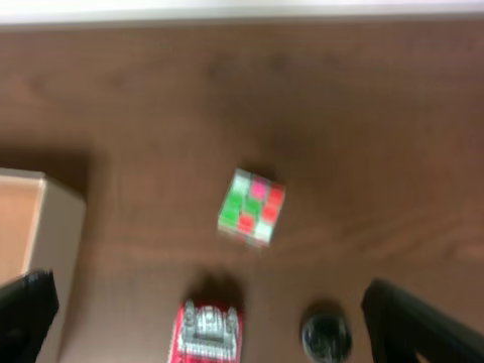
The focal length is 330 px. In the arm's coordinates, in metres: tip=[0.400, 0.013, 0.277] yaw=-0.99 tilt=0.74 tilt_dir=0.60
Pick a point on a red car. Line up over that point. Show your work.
Red car: at (210, 333)
Where the gripper would land: (213, 289)
Gap right in the image ≈ -0.004 m
Gap up in the image ≈ -0.038 m
Image right, in the arm's axes = (cos(yaw), sin(yaw)) = (cos(-0.99), sin(-0.99)) = (0.549, -0.836)
Image up, in the arm's axes = (-sin(yaw), cos(yaw)) = (0.836, 0.549)
Move = gap right × image right + gap up × image up = -0.004 × (0.549, -0.836) + (-0.038) × (0.836, 0.549) = (-0.034, -0.018) m
Target = tip + move = (0.400, 0.013) + (-0.034, -0.018) = (0.366, -0.005) m
Length of the move = √((-0.034)² + (-0.018)²) = 0.038 m
Lined up before the move (within 0.02 m)? 0.038 ≥ 0.02, so no
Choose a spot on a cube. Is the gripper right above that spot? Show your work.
Cube: at (251, 206)
Where the gripper would land: (213, 289)
Gap right in the image ≈ 0.039 m
Gap up in the image ≈ 0.082 m
Image right, in the arm's axes = (cos(yaw), sin(yaw)) = (cos(-0.99), sin(-0.99)) = (0.549, -0.836)
Image up, in the arm's axes = (-sin(yaw), cos(yaw)) = (0.836, 0.549)
Move = gap right × image right + gap up × image up = 0.039 × (0.549, -0.836) + 0.082 × (0.836, 0.549) = (0.090, 0.012) m
Target = tip + move = (0.400, 0.013) + (0.090, 0.012) = (0.490, 0.025) m
Length of the move = √(0.090² + 0.012²) = 0.091 m
Lined up (within 0.02 m)? 0.091 ≥ 0.02, so no
